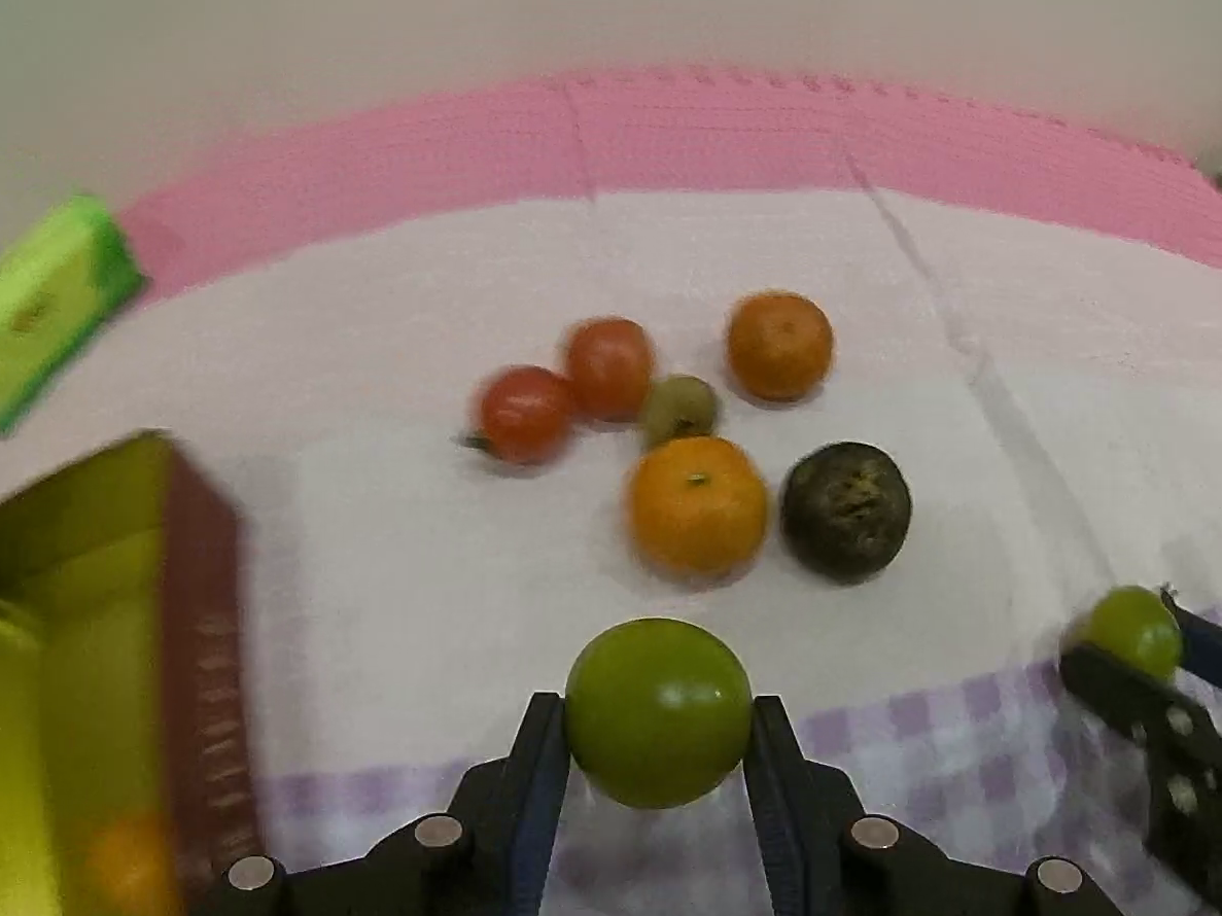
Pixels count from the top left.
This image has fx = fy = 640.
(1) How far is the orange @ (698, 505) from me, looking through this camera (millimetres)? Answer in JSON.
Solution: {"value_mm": 167}
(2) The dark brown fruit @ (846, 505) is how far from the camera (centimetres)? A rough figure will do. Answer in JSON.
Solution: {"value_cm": 17}
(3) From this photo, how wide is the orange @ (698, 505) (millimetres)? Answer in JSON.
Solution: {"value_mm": 39}
